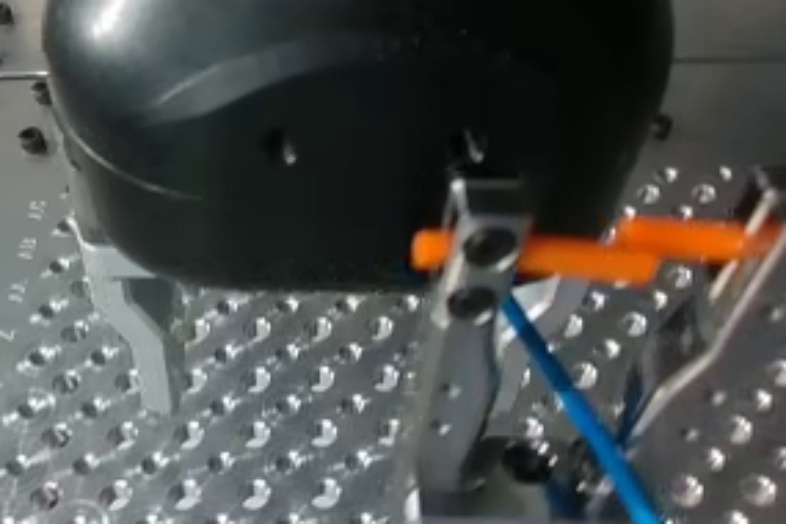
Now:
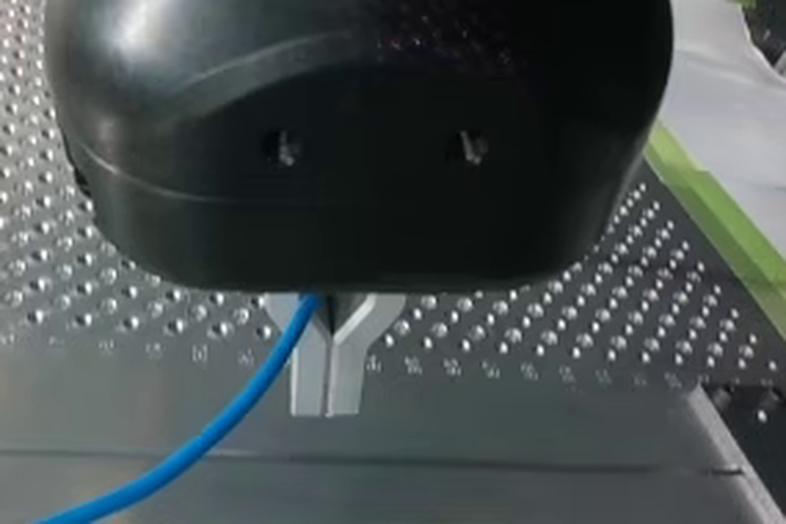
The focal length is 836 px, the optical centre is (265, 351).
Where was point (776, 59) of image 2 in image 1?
out of view
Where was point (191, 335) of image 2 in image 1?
out of view
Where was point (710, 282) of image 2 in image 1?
out of view
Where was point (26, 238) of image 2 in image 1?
out of view
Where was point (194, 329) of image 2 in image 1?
out of view
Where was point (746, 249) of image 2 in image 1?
out of view
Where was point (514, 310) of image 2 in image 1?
out of view
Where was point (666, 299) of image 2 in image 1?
out of view
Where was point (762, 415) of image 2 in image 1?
out of view
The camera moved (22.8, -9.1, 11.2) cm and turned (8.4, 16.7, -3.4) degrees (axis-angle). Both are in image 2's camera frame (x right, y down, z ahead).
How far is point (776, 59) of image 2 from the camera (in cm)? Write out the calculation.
Match in image 1: out of view, so can't triangulate
Depth ~ 89.1 cm
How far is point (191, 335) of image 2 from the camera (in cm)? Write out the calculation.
Match in image 1: out of view, so can't triangulate
Depth ~ 36.7 cm
